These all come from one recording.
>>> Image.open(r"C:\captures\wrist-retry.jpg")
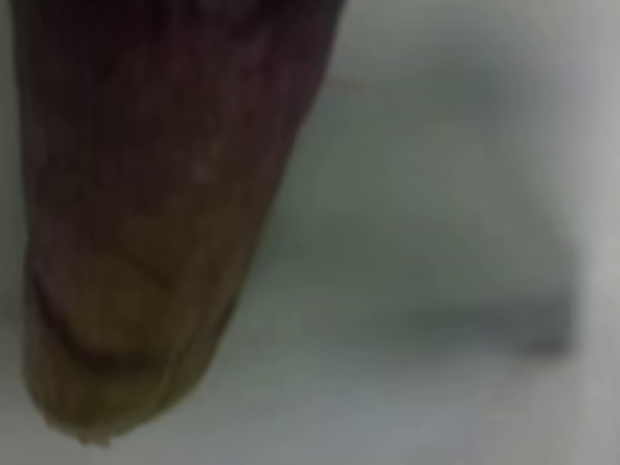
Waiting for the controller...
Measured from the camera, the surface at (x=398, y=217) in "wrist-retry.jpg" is fourteen centimetres away.
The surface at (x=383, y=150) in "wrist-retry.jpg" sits thirteen centimetres from the camera.
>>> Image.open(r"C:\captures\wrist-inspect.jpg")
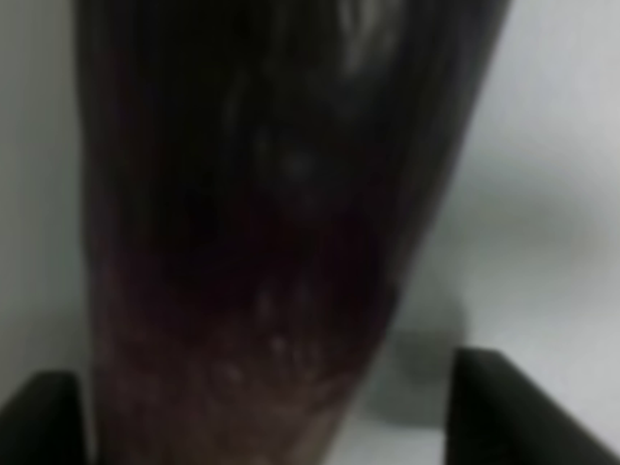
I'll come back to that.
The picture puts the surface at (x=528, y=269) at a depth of thirteen centimetres.
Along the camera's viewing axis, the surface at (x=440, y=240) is twelve centimetres out.
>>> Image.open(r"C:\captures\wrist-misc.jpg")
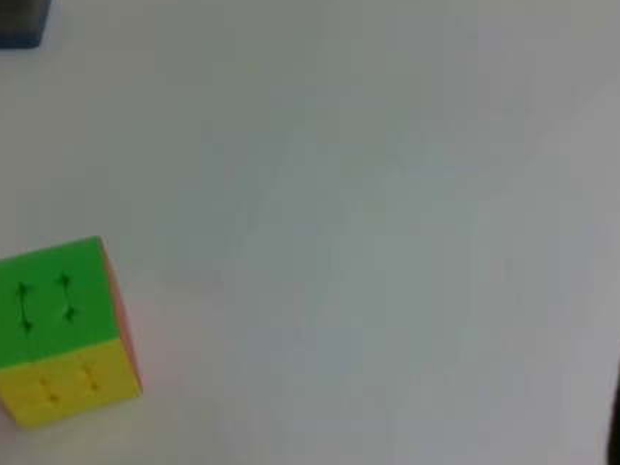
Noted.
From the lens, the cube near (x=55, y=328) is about thirty-five centimetres away.
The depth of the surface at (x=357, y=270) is forty-four centimetres.
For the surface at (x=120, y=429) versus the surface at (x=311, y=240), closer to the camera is the surface at (x=120, y=429).
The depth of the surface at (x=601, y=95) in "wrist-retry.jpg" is thirteen centimetres.
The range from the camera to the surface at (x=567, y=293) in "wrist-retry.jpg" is fourteen centimetres.
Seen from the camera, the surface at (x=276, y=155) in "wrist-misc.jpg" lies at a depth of forty-eight centimetres.
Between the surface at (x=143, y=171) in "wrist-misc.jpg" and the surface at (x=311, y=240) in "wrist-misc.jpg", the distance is ten centimetres.
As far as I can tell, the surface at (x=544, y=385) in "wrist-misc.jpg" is forty centimetres from the camera.
